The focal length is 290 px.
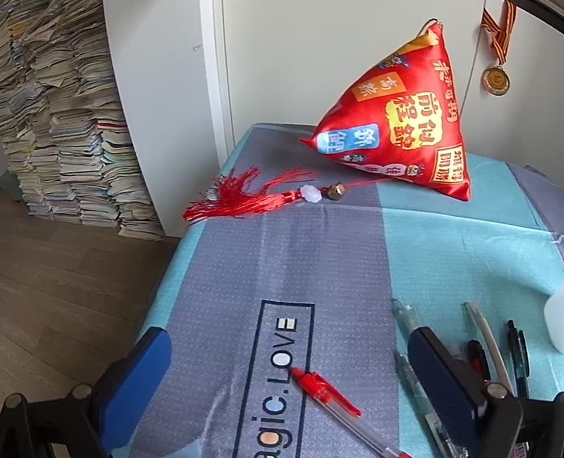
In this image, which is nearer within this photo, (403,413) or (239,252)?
(403,413)

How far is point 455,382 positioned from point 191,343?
166 millimetres

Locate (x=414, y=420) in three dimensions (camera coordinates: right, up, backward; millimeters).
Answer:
(84, -120, -139)

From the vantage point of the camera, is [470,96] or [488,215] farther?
[470,96]

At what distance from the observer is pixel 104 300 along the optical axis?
2.600ft

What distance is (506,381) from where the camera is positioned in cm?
13.2

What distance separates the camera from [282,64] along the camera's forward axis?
1.700ft

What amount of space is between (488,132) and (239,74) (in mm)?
576

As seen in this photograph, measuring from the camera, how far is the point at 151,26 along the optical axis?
1.385 ft

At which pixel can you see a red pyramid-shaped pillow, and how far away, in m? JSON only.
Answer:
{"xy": [405, 130], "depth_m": 0.238}

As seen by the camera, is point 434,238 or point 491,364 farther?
point 434,238

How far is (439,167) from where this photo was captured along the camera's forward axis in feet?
0.863

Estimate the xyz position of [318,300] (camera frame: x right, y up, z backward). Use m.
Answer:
(0.027, -0.052, -0.207)

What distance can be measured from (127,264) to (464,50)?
1.132 meters

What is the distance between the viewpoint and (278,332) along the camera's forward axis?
18.8cm

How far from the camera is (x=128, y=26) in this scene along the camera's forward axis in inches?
16.45

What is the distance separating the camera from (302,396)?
156 millimetres

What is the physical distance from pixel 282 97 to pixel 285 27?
158 mm

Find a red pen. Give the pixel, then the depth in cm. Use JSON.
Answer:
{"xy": [365, 431], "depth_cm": 13.5}

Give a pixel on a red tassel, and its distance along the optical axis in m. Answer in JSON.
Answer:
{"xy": [241, 200], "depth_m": 0.279}
